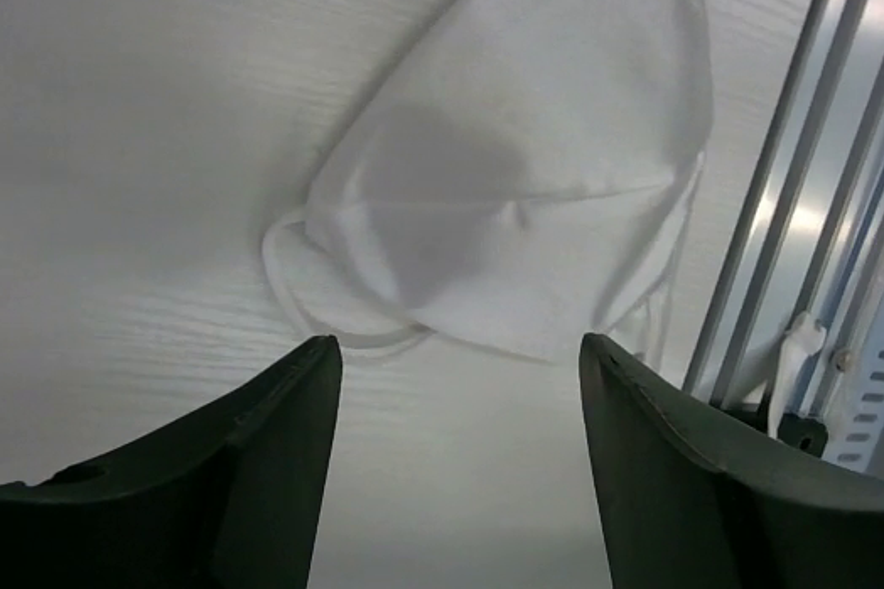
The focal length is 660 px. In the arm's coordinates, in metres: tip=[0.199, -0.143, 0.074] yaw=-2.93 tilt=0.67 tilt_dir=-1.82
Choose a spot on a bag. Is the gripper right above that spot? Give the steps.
Bag: at (503, 196)
Spot straight below the gripper: (391, 277)
Gap right in the picture ~ 0.039 m
Gap up in the picture ~ 0.023 m
Picture right, in the arm's axes = (cos(yaw), sin(yaw)) = (cos(-2.93), sin(-2.93)) = (-0.978, -0.210)
Picture up, in the arm's axes = (-sin(yaw), cos(yaw)) = (0.210, -0.978)
Move = gap right * picture right + gap up * picture up = 0.039 * (-0.978, -0.210) + 0.023 * (0.210, -0.978) = (-0.033, -0.031) m
New position = tip + move = (0.199, -0.143) + (-0.033, -0.031) = (0.166, -0.174) m
Distance to move = sqrt((-0.033)**2 + (-0.031)**2) = 0.045 m
Lined up (within 0.02 m)? 0.045 >= 0.02, so no
